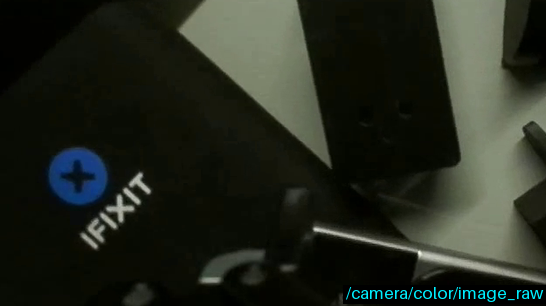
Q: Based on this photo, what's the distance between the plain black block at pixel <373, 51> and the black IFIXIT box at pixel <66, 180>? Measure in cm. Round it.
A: Roughly 12 centimetres in a straight line.
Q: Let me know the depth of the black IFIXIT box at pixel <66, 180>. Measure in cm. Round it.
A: The depth is 25 centimetres.
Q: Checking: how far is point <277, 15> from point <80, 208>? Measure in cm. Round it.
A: Close to 10 centimetres.
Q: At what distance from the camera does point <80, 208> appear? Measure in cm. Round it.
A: About 25 centimetres from the camera.
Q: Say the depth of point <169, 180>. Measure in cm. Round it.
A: Roughly 24 centimetres from the viewpoint.
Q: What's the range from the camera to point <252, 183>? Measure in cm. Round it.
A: Around 24 centimetres.
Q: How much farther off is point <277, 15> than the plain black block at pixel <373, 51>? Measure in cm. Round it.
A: The gap is 5 centimetres.
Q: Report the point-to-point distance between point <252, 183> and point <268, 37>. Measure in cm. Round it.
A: The distance is about 6 centimetres.
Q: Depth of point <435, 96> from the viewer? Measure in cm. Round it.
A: Somewhere near 21 centimetres.
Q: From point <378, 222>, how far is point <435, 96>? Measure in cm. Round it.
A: It's about 6 centimetres.
